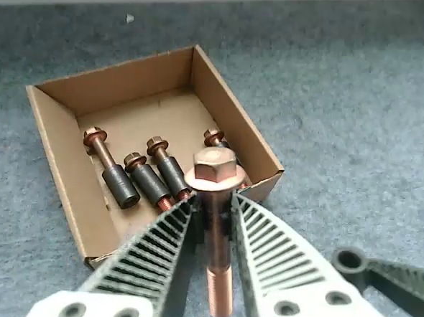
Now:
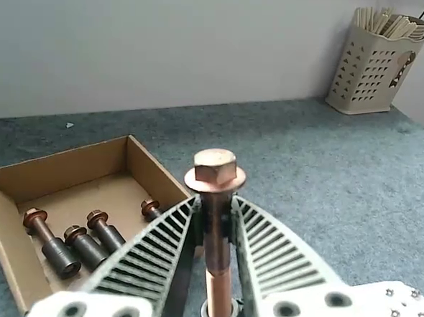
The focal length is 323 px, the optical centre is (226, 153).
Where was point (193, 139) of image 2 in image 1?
[269, 49]
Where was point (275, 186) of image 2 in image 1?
[359, 123]
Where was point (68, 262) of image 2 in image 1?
[128, 194]
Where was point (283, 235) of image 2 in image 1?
on the gripper
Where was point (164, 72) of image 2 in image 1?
out of view
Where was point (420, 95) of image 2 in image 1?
out of view
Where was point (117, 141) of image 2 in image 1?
[182, 54]
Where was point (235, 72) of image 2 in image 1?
out of view
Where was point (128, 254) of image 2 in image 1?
on the gripper
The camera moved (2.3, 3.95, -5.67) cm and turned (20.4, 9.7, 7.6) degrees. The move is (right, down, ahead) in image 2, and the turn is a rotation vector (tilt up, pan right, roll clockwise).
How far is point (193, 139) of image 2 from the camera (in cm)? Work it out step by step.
Match in image 1: (269, 49)
Lens distortion: small
Corrected for the turn = (269, 49) rotated by (-20.4, -9.7, -7.6) degrees = (207, 167)
Parallax in y = 167 - 139 = 28 px
Pixels from centre = 167 - 153 = 14 px
Depth = (focal length · move down - pixels from centre · move ahead) / parallax = (323 · 3.95 - 14 · (-5.67)) / 28 = (1275.85 - (-79.38)) / 28 = 1355.23 / 28 = 48.4 cm
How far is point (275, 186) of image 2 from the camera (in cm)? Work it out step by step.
Match in image 1: (359, 123)
Lens distortion: small
Corrected for the turn = (359, 123) rotated by (-20.4, -9.7, -7.6) degrees = (303, 225)
Parallax in y = 225 - 186 = 39 px
Pixels from centre = 225 - 153 = 72 px
Depth = (focal length · move down - pixels from centre · move ahead) / parallax = (323 · 3.95 - 72 · (-5.67)) / 39 = (1275.85 - (-408.24)) / 39 = 1684.09 / 39 = 43.2 cm
